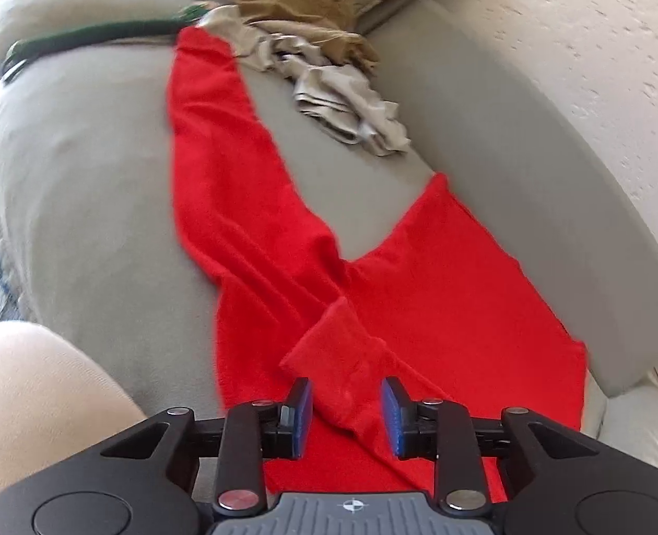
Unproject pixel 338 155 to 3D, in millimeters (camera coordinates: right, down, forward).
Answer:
(10, -131, 443)

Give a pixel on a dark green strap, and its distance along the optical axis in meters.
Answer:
(90, 38), 0.311 meters

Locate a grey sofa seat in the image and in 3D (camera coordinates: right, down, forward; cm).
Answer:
[90,187], at (-15.2, -5.3, 20.9)

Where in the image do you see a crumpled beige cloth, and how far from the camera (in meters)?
[345, 99], 0.494 meters

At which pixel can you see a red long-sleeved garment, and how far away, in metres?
(403, 302), 0.343 metres

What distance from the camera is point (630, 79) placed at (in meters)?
0.515

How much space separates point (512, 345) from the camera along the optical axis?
422 millimetres

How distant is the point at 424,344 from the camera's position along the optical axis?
1.064 ft

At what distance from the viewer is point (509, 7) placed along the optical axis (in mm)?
614

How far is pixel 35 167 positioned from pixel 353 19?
63.6 cm

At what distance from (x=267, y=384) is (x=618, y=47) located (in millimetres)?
836

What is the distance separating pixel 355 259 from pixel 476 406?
173 mm

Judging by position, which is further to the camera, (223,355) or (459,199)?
(459,199)

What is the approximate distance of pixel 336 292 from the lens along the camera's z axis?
0.264 meters

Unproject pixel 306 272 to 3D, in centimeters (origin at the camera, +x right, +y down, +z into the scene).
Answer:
(-1.5, 0.4, 25.9)

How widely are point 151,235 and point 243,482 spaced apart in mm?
185

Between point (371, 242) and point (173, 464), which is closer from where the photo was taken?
point (173, 464)

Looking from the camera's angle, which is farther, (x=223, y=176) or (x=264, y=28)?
(x=264, y=28)

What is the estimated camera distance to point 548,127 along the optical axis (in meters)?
0.570

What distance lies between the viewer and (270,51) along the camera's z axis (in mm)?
497

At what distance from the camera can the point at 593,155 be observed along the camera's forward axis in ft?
1.811
